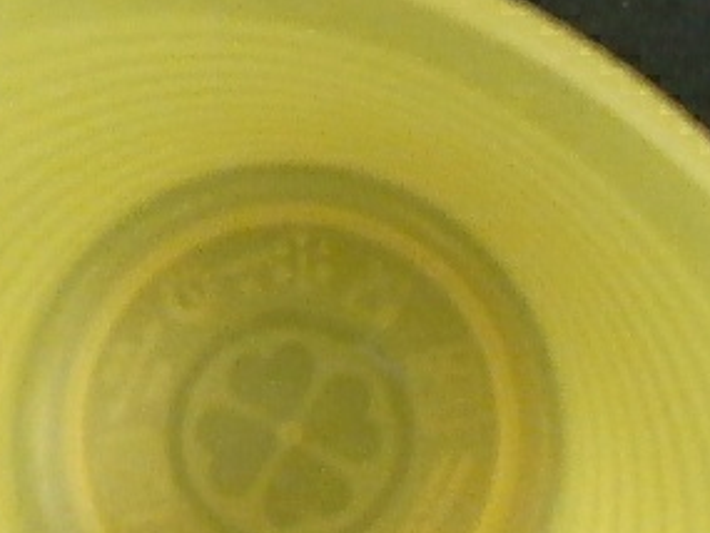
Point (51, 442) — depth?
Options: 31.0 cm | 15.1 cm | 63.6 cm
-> 15.1 cm
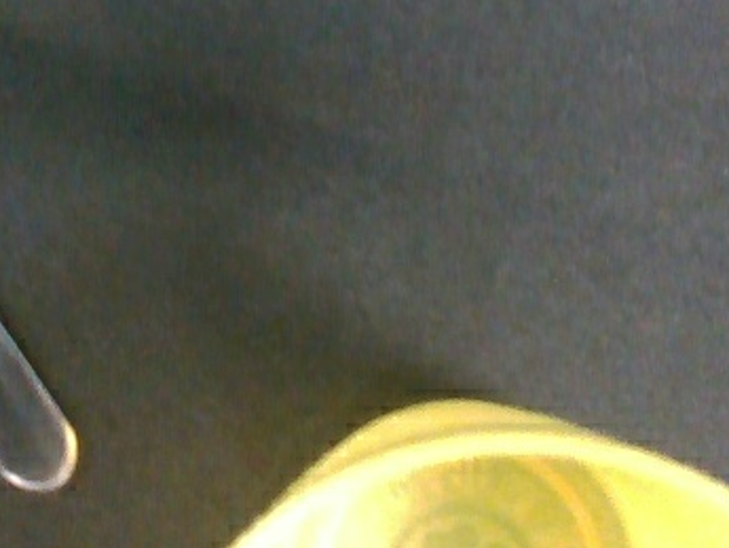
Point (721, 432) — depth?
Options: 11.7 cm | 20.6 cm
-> 20.6 cm
